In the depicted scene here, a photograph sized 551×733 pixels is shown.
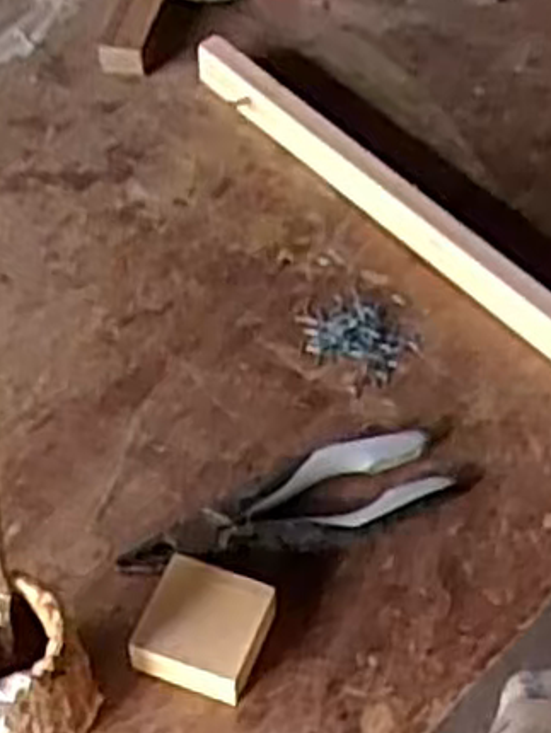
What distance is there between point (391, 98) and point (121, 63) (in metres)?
0.19

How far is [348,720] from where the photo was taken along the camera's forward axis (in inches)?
23.78

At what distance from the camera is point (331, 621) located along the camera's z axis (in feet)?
2.10

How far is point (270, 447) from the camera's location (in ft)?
2.33

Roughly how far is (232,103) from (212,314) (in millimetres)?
162

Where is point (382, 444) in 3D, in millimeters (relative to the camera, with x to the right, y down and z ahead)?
(62, 46, 685)

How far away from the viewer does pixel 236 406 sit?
72.6 cm

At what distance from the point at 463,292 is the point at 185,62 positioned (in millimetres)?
270

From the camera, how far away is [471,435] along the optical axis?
70.9 cm

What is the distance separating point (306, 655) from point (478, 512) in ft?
0.44

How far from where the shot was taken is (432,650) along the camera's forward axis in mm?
629

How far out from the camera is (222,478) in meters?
0.70

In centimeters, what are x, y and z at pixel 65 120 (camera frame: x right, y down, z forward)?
(-14.4, -16.7, 84.4)

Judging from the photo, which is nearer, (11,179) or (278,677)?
(278,677)

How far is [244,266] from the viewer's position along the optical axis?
2.573ft

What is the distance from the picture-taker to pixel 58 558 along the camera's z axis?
2.186 feet

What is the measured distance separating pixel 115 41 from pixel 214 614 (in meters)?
0.44

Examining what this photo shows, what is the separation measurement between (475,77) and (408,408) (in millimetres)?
274

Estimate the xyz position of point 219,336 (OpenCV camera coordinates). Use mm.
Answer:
(-35, -17, 751)
